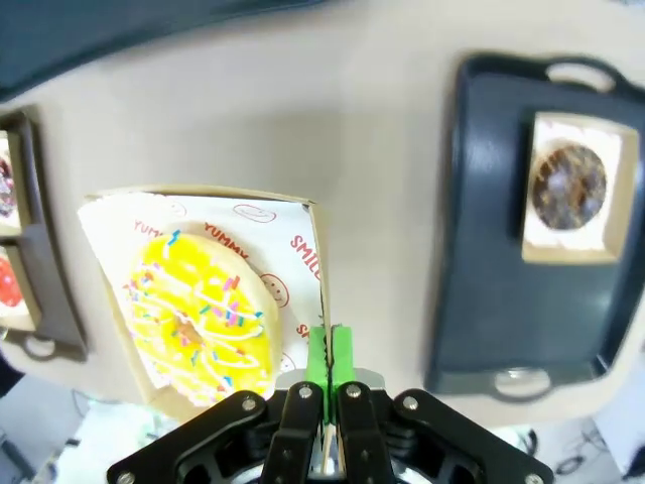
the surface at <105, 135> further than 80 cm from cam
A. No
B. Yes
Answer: A. No
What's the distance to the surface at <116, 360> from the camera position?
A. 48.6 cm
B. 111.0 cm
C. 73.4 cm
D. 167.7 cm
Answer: A. 48.6 cm
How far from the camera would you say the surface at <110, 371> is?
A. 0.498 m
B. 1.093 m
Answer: A. 0.498 m
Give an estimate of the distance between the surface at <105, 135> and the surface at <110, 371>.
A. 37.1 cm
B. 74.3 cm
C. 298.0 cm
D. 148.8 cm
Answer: A. 37.1 cm
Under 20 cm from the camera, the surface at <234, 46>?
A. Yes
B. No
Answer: B. No
